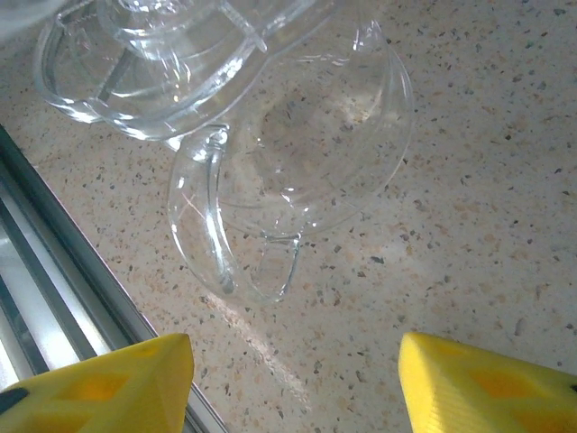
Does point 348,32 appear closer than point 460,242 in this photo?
No

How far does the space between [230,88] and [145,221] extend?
9.0 centimetres

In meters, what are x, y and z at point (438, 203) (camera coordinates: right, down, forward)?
(0.061, -0.007, 0.145)

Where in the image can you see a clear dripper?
(143, 54)

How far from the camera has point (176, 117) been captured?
8.16 inches

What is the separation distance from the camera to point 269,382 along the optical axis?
0.490 feet

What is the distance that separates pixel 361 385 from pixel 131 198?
164 mm

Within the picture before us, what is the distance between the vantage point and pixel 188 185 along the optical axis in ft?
0.649

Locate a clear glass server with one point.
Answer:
(297, 153)

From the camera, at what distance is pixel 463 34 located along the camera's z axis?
0.162 meters

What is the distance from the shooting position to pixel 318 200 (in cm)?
16.5

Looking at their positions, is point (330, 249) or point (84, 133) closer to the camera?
point (330, 249)

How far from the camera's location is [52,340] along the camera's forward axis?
204mm

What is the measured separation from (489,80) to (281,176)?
102 mm

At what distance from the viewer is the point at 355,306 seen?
0.476ft

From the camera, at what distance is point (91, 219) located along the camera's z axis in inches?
8.67

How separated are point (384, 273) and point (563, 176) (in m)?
0.075

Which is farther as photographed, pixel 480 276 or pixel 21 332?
pixel 21 332

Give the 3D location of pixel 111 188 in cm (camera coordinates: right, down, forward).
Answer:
(-11.3, -2.0, 22.1)
